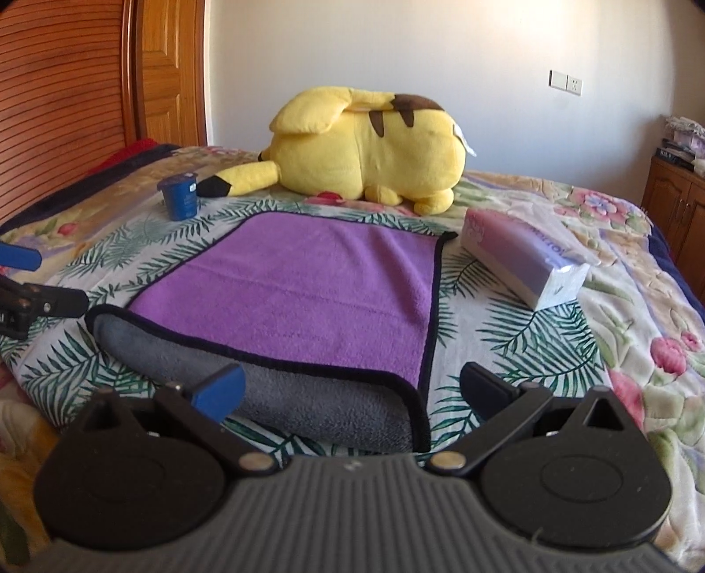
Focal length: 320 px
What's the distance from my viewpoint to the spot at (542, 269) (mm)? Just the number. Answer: 277
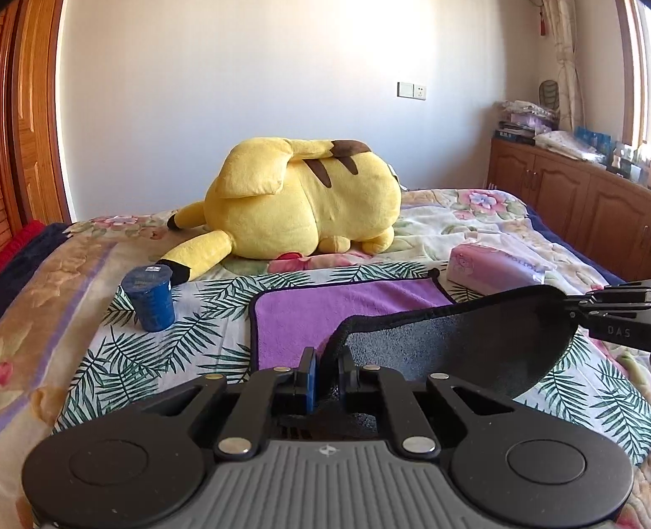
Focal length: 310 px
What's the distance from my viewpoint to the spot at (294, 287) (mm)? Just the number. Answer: 419
